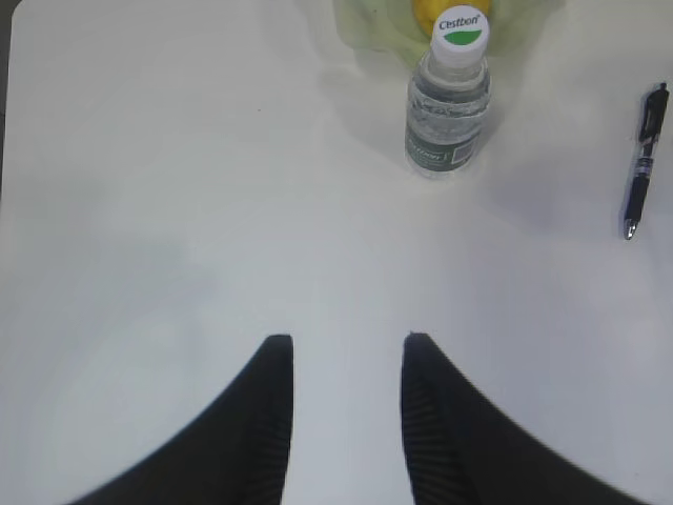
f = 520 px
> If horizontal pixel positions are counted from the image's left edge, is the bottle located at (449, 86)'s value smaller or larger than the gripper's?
Larger.
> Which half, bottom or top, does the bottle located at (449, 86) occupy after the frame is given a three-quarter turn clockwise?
Top.
